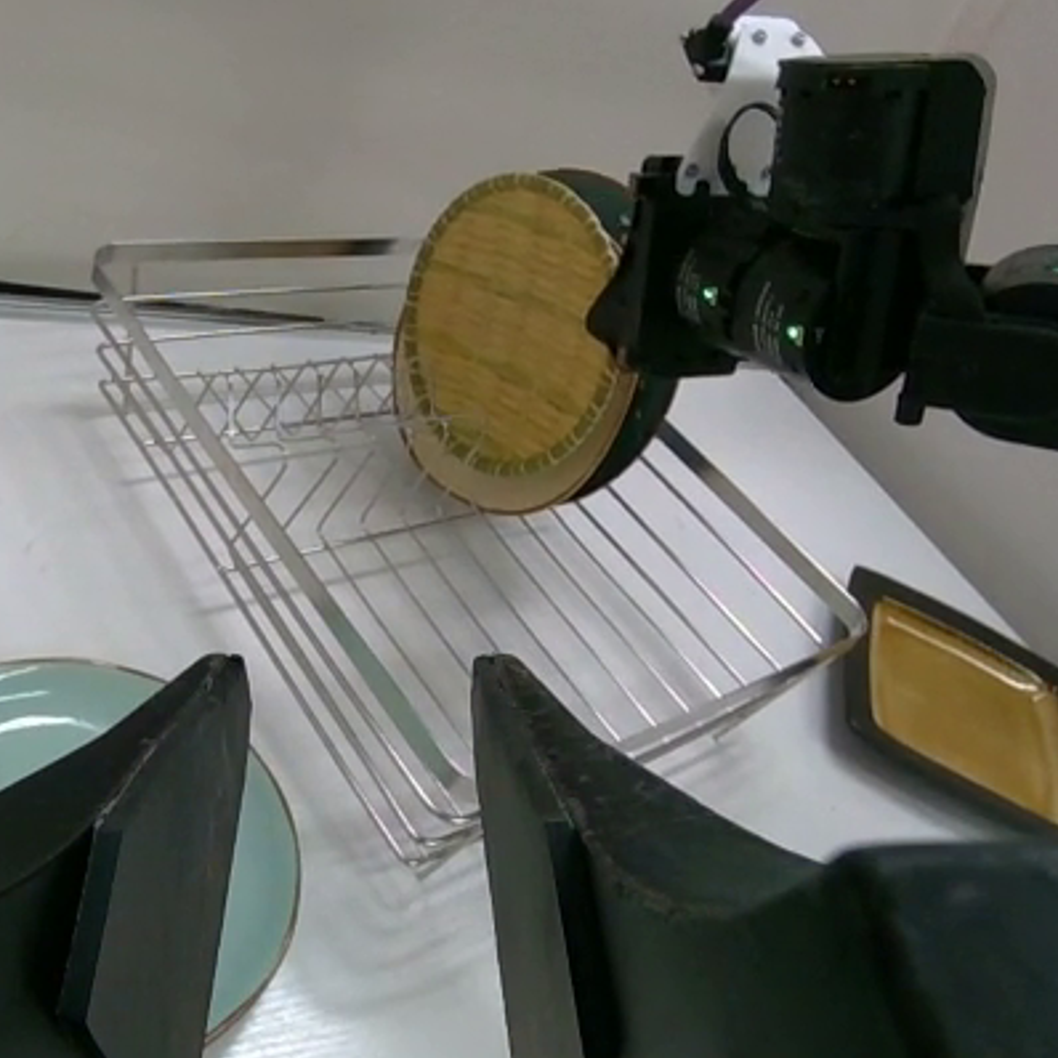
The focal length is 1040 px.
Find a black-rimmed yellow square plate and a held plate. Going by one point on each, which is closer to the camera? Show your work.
Black-rimmed yellow square plate: at (974, 703), depth ~ 73.5 cm
Held plate: at (517, 344), depth ~ 62.6 cm
Compare the depths: 62.6 < 73.5
Closer: held plate
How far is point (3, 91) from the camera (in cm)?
64.1
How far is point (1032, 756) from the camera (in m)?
0.714
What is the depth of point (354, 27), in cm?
69.2
